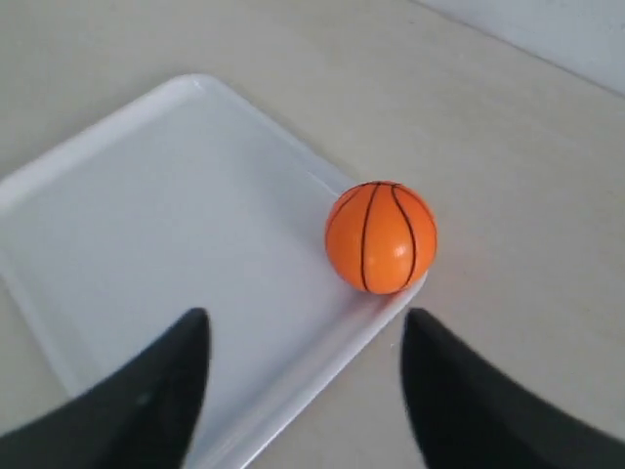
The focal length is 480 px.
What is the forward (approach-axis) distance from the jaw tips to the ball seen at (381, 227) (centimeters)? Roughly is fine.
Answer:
about 10 centimeters
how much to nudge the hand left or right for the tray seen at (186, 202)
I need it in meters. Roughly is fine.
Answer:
0.08 meters left
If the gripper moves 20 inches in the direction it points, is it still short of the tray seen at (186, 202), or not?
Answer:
nope
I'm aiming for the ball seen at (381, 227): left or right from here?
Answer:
right
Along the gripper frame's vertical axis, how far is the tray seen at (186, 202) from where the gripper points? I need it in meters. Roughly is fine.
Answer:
0.03 meters down
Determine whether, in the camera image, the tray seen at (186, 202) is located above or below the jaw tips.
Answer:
above
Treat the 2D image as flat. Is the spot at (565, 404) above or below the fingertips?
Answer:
below
